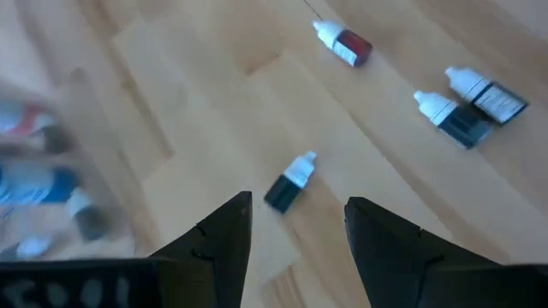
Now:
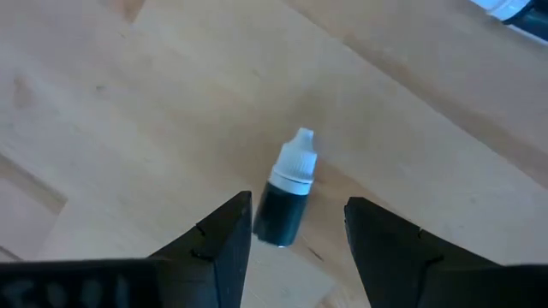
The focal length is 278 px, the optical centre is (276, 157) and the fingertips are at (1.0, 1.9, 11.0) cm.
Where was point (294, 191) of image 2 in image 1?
[295, 182]
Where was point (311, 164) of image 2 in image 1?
[309, 171]
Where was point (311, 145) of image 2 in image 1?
[312, 160]
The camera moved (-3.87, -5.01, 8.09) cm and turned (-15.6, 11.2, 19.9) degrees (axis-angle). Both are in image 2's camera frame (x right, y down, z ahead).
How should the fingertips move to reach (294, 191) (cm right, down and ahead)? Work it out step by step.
In image 1: (295, 182)
Lens distortion: small
Corrected for the turn = (295, 182) rotated by (15.6, -11.2, -19.9) degrees = (235, 108)
Parallax in y = 108 - 191 = -83 px
Pixels from centre = 108 - 157 = -49 px
Depth = (focal length · move down - pixels from centre · move ahead) / parallax = (278 · (-5.01) - (-49) · 8.09) / (-83) = (-1392.78 - (-396.41)) / (-83) = -996.37 / (-83) = 12.0 cm
Right of the camera = (x - centre x) · depth / focal length = (294 - 276) · 12.0 / 278 = 0.8 cm
Down from the camera = (y - centre y) · depth / focal length = (191 - 157) · 12.0 / 278 = 1.5 cm
From the fingertips = (right, down, depth) - fingertips = (0.8, 1.5, 12.0) - (1.0, 1.9, 11.0) = (-0.2, -0.4, 1.0) cm
Is that point where the fingertips would close? maybe
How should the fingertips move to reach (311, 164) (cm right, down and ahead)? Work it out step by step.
In image 1: (309, 171)
Lens distortion: small
Corrected for the turn = (309, 171) rotated by (15.6, -11.2, -19.9) degrees = (245, 93)
Parallax in y = 93 - 164 = -71 px
Pixels from centre = 93 - 157 = -64 px
Depth = (focal length · move down - pixels from centre · move ahead) / parallax = (278 · (-5.01) - (-64) · 8.09) / (-71) = (-1392.78 - (-517.76)) / (-71) = -875.02 / (-71) = 12.3 cm
Right of the camera = (x - centre x) · depth / focal length = (311 - 276) · 12.3 / 278 = 1.5 cm
Down from the camera = (y - centre y) · depth / focal length = (164 - 157) · 12.3 / 278 = 0.3 cm
From the fingertips = (right, down, depth) - fingertips = (1.5, 0.3, 12.3) - (1.0, 1.9, 11.0) = (0.5, -1.6, 1.3) cm
Is that point where the fingertips would close? no
